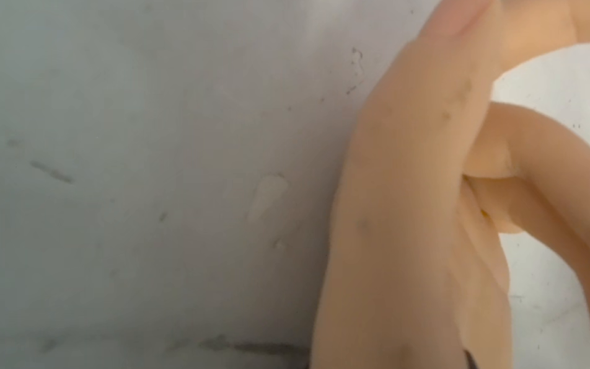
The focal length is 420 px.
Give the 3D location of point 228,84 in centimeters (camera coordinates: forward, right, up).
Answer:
(8.5, -1.2, 1.8)

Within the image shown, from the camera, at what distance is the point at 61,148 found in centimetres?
7.3

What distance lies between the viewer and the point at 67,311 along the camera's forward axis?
0.254 ft

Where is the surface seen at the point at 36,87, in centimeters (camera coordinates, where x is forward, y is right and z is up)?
(7.0, -3.6, 1.4)

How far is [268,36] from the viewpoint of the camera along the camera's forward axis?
0.287ft

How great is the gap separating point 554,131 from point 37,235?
0.292ft

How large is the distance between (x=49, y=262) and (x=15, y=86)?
0.081 ft

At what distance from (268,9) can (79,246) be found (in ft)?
0.168

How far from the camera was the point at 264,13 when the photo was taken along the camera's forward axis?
0.086 m

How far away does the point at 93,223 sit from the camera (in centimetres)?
7.7

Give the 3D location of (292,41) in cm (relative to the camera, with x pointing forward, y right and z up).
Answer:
(9.0, 0.0, 2.9)

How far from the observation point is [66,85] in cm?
7.2

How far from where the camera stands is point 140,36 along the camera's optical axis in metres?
0.075

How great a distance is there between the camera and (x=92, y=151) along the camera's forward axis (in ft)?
0.246

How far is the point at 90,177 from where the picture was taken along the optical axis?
7.5cm

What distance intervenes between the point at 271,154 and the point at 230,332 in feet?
0.115
